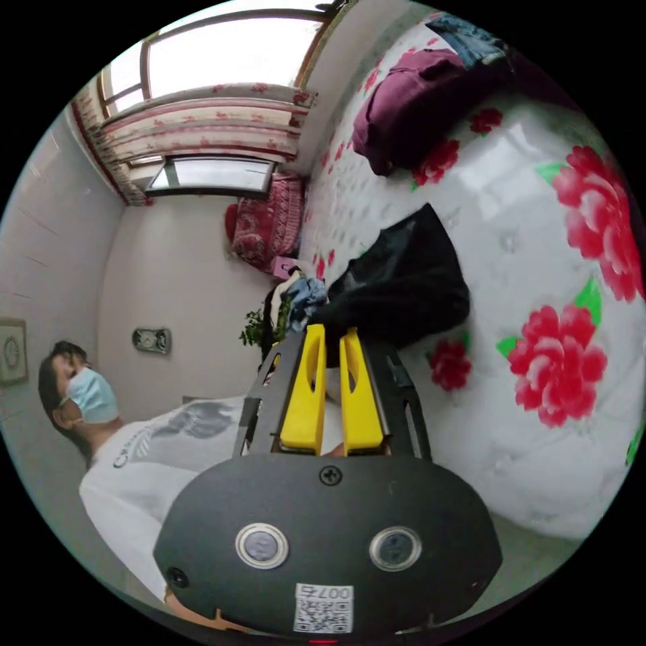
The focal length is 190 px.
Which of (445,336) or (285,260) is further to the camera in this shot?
(285,260)

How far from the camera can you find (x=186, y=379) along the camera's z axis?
5.449 feet

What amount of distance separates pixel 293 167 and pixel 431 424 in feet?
6.693

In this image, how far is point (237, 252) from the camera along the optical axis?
5.083 ft

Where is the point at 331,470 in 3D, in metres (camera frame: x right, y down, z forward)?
(0.003, 0.041, 0.046)

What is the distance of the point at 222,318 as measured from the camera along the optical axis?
1.714 meters

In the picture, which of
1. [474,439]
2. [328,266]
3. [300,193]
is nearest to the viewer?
[474,439]

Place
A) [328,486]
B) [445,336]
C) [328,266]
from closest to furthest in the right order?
1. [328,486]
2. [445,336]
3. [328,266]

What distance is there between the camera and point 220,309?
1.702m

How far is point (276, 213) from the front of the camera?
143.9 centimetres

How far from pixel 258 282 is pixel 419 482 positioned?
1.917 meters

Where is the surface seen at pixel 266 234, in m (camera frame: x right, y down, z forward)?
(-0.462, -0.803, 1.453)

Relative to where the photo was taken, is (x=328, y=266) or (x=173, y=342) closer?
(x=328, y=266)

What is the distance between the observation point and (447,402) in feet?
0.692

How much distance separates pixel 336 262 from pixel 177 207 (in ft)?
7.099

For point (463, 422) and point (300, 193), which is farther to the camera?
point (300, 193)

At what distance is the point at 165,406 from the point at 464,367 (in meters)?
2.535

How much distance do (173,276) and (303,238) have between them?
4.630 feet

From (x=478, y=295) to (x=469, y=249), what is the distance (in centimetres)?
6.5

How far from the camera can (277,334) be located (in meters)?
1.015

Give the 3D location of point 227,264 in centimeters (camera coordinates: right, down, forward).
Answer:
(-91.5, -64.0, 167.2)

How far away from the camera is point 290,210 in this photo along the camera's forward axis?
1.452 meters

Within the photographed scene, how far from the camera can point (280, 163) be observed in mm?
1373
